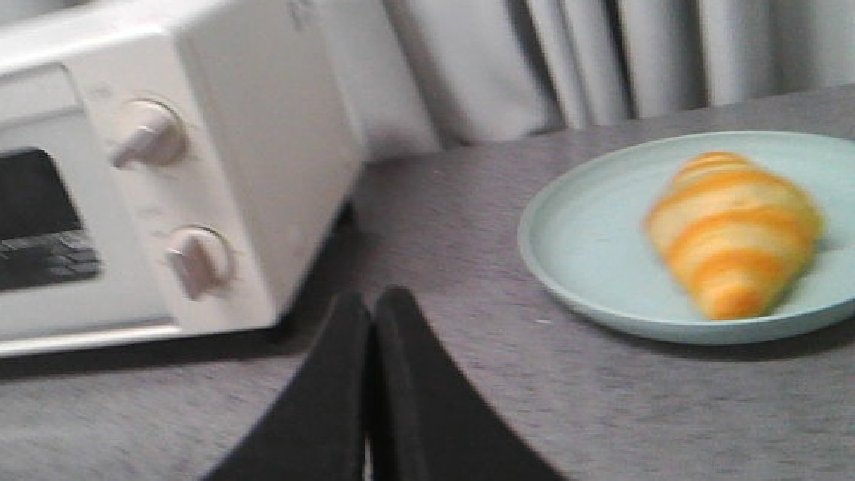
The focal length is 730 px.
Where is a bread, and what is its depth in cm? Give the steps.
Position in the image: (732, 229)
Opposite edges: (670, 180), (787, 281)
Size in the image = √((787 − 670)² + (281 − 180)²) = 155 px
True size ≈ 8.0 cm
Distance = focal length × true size / size in the image = 730 × 8.0 / 155 = 37.7 cm
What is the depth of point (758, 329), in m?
0.317
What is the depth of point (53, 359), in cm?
50.2
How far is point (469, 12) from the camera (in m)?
0.630
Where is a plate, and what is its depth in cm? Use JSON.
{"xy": [582, 242], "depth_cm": 45.2}
